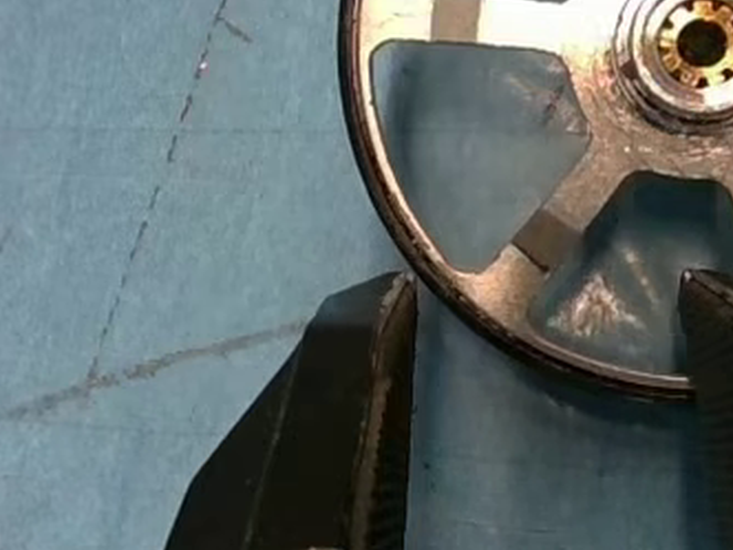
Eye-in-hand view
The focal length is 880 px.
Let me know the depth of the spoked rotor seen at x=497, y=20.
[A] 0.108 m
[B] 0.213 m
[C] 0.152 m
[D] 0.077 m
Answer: A
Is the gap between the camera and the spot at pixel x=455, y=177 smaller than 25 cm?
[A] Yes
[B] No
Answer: A
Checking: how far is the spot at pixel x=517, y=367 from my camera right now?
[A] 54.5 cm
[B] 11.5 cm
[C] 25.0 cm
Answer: B
